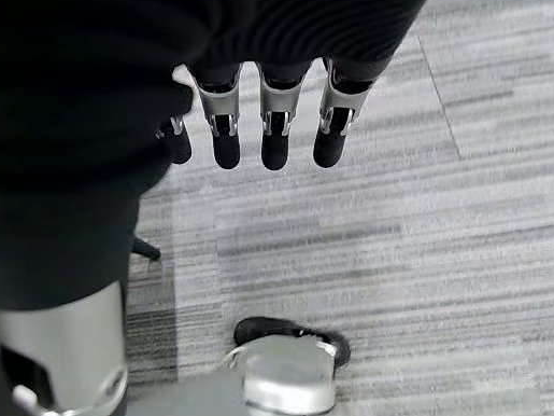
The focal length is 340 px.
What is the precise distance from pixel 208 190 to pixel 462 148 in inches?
18.67

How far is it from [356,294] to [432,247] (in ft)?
0.499

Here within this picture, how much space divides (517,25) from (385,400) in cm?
76.4

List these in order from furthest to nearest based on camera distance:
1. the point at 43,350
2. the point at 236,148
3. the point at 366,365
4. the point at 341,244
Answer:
the point at 341,244
the point at 366,365
the point at 236,148
the point at 43,350

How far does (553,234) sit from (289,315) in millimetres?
452

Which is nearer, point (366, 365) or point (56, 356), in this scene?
point (56, 356)

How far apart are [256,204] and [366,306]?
26.4 cm

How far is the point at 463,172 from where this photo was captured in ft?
2.115

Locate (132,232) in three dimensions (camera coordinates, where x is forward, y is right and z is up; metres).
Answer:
(0.062, -0.027, -0.004)

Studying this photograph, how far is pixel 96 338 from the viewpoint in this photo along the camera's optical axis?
6.2 cm

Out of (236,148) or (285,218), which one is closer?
(236,148)

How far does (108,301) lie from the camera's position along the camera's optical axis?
6.0 cm

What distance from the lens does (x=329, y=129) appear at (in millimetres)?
182

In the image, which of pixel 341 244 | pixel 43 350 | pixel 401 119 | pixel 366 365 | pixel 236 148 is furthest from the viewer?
pixel 401 119

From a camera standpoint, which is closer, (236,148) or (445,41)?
(236,148)

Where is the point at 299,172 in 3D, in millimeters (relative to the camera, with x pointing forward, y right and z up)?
(664, 42, 67)

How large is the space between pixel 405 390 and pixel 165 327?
405 millimetres

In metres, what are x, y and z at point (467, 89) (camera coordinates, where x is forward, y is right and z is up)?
(0.705, 0.360, 0.223)

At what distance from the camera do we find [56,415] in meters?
0.067

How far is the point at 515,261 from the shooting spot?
0.587 metres

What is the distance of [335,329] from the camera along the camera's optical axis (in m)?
0.562

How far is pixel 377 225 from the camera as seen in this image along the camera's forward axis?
0.619 metres

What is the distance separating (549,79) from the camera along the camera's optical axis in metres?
0.704
